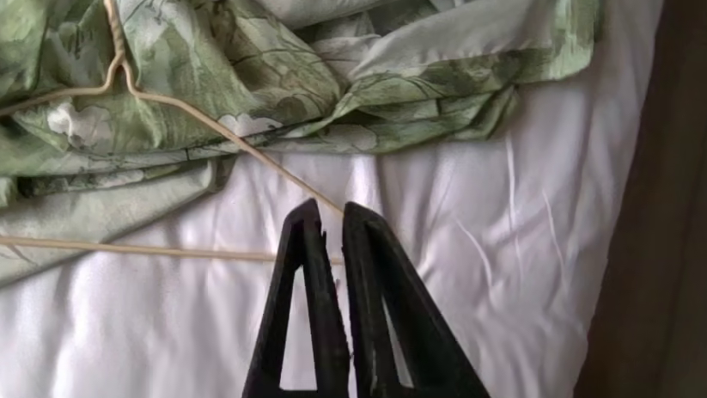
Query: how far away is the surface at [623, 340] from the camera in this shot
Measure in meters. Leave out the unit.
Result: 1.282
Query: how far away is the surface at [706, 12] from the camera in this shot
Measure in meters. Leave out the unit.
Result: 1.365
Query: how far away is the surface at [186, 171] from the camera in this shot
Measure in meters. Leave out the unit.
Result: 0.378
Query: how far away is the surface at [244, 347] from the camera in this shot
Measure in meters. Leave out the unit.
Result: 0.394
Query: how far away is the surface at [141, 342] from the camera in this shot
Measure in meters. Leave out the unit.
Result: 0.370
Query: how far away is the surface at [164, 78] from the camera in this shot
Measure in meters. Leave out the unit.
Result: 0.345
